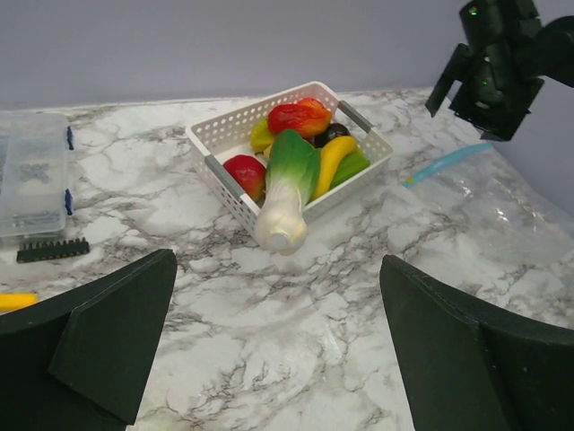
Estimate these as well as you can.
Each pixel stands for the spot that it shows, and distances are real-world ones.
| the spot at (28, 172) / the spot at (297, 201) distance | 0.358 meters |
| the spot at (210, 166) camera range | 0.487 meters |
| farther target (the spot at (28, 172), the spot at (69, 79)) | The spot at (69, 79) |
| nearer item, the spot at (114, 306) vs the spot at (22, 91) | The spot at (114, 306) |
| 3D dist the spot at (22, 91) to the spot at (130, 17) | 0.208 meters |
| distance between the spot at (69, 79) and the spot at (210, 166) | 0.295 meters |
